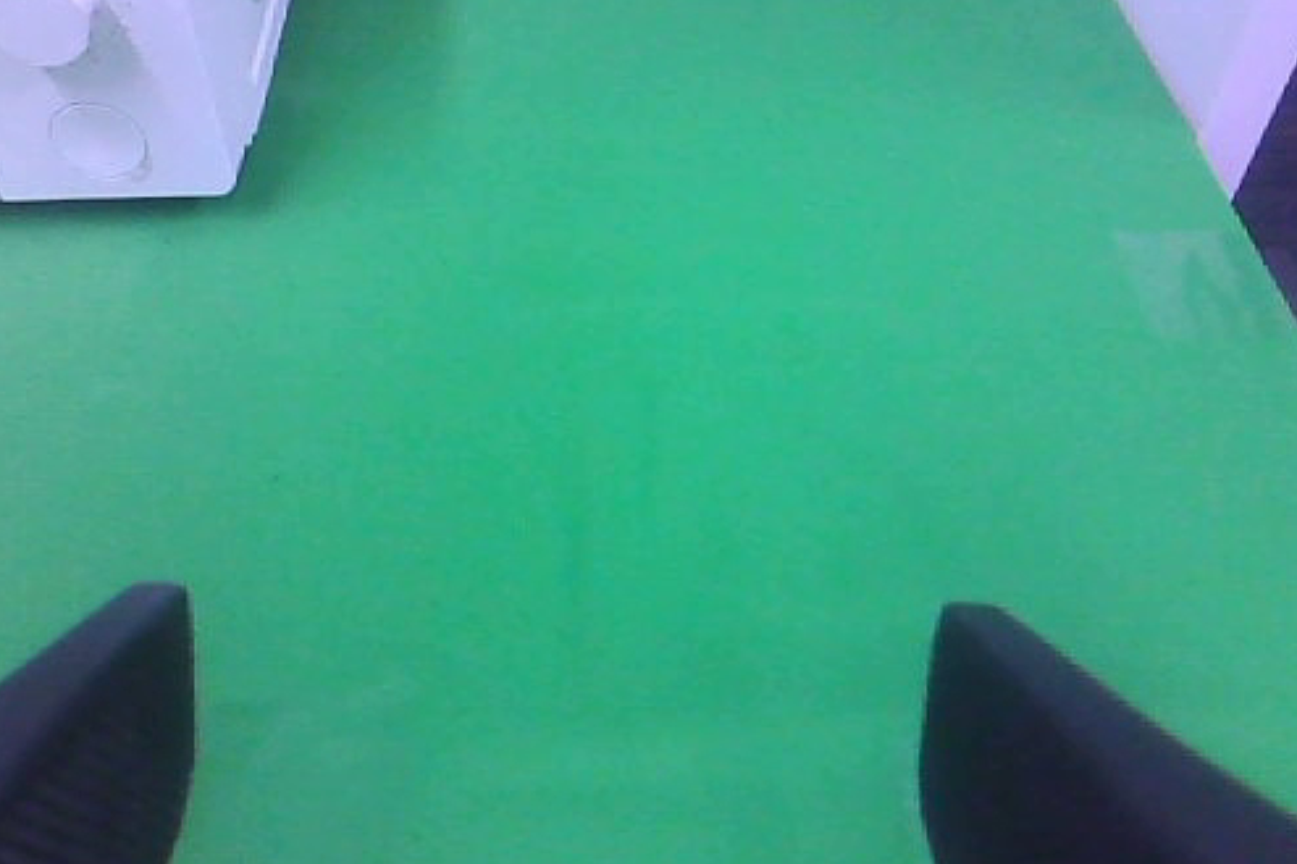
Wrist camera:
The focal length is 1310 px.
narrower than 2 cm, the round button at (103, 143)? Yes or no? No.
